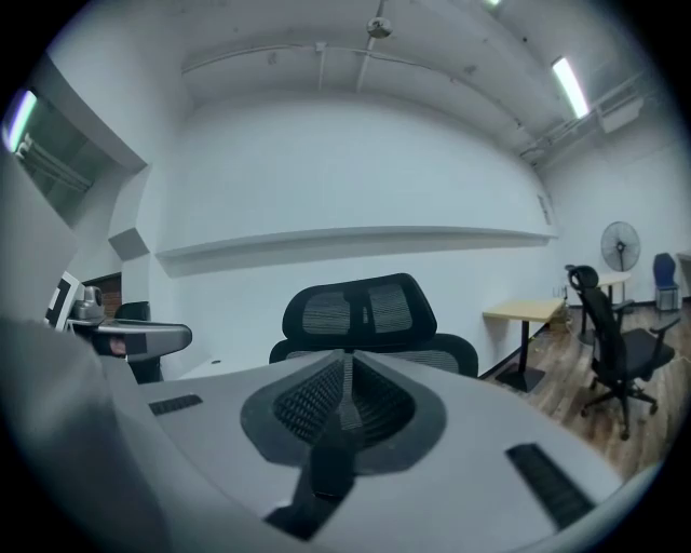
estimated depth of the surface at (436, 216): 108 cm.
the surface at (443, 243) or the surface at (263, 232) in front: The surface at (263, 232).
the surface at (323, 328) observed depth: 39 cm.
